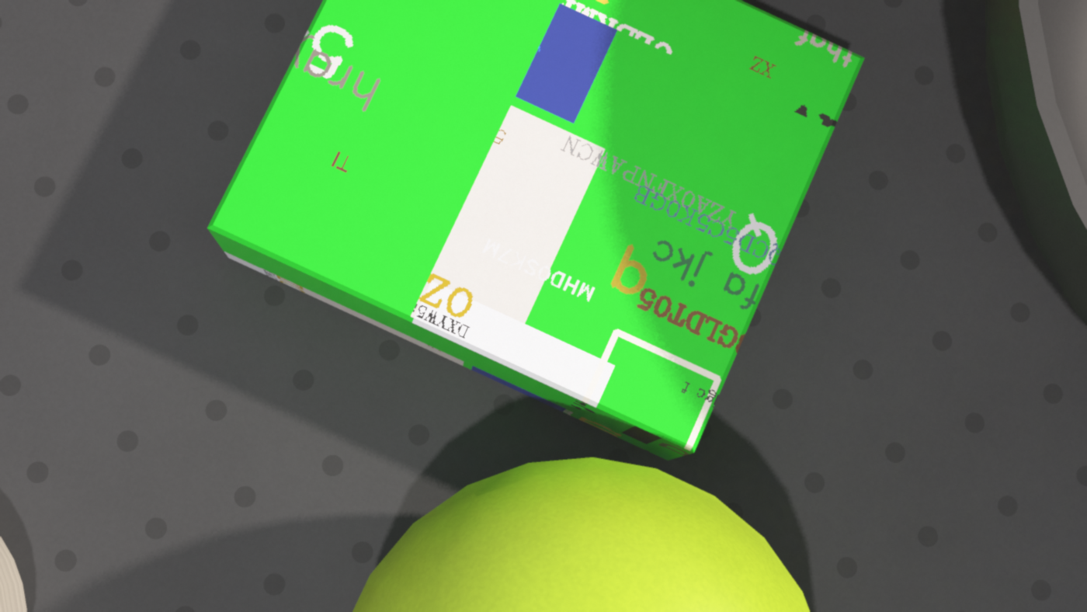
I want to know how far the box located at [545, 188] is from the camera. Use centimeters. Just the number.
25.7
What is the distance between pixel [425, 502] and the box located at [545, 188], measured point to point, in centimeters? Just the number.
6.5
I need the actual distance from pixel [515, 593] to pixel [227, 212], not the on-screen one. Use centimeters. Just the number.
8.8
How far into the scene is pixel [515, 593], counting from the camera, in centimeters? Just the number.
20.7
